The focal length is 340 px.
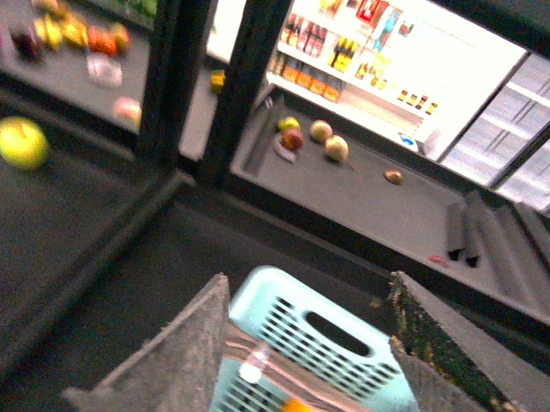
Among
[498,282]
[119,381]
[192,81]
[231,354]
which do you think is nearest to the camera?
[119,381]

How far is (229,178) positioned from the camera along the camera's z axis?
851 millimetres

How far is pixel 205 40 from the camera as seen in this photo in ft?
2.049

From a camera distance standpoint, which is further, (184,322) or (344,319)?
(344,319)

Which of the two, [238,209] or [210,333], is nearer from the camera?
[210,333]

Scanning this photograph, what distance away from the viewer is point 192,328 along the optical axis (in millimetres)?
79

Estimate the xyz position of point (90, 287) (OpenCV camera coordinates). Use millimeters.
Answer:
(-290, 120, 537)

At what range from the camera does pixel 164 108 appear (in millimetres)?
689

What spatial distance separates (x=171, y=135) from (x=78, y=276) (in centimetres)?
34.7

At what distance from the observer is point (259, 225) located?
792 millimetres

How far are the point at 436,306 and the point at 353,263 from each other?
0.746 metres

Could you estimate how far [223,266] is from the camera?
0.712 m

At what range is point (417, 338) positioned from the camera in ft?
0.273

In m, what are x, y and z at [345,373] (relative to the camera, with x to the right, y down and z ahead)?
(0.107, 0.248, 0.518)

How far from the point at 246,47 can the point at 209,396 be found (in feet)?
2.002

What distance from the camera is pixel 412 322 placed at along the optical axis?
0.085 m

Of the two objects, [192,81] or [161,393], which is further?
[192,81]

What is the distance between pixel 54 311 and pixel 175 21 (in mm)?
485

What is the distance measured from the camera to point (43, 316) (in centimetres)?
45.0

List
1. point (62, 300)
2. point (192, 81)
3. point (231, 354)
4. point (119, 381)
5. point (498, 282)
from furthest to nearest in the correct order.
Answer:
point (498, 282) > point (192, 81) > point (62, 300) > point (231, 354) > point (119, 381)

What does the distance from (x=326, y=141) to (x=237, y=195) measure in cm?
70.3

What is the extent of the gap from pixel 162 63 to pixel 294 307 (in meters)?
0.486

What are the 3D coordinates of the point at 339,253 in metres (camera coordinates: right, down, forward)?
(0.153, 0.101, 0.806)
